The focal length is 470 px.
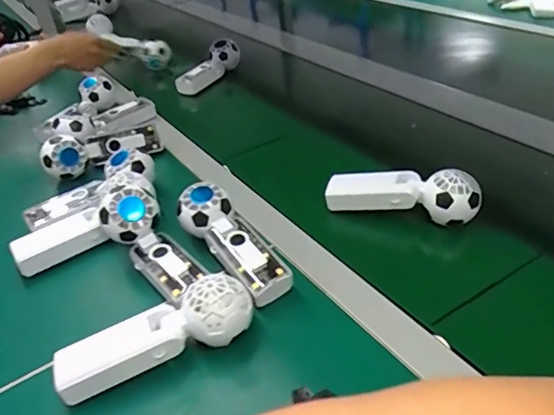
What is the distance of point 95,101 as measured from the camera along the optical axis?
2.834 feet

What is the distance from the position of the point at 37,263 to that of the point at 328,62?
5.038 feet

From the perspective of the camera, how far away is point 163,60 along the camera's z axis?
3.543 ft

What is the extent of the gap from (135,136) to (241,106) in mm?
373

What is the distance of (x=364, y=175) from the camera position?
1.880 ft

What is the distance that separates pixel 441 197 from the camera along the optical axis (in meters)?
0.52

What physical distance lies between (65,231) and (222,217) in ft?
0.63

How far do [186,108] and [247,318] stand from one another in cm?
64.7

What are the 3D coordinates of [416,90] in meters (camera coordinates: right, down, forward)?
(0.508, -0.428, 1.727)

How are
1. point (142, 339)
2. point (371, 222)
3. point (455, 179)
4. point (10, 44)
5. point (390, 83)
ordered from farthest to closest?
point (390, 83) > point (10, 44) > point (371, 222) > point (455, 179) > point (142, 339)

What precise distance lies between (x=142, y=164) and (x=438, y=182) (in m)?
0.37

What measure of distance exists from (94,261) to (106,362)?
0.20 meters

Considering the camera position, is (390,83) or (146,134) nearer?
(146,134)

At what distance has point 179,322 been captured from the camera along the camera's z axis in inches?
16.33

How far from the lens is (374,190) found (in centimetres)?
55.2

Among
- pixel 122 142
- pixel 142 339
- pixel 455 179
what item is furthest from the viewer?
pixel 122 142

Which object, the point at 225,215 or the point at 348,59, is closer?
the point at 225,215

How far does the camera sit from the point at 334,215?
0.60 metres

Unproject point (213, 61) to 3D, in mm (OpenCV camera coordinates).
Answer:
(-129, -298, 966)

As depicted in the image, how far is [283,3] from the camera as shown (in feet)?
5.95

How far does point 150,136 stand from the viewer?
0.73 metres

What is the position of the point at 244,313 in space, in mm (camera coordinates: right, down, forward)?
(-29, 93, 417)
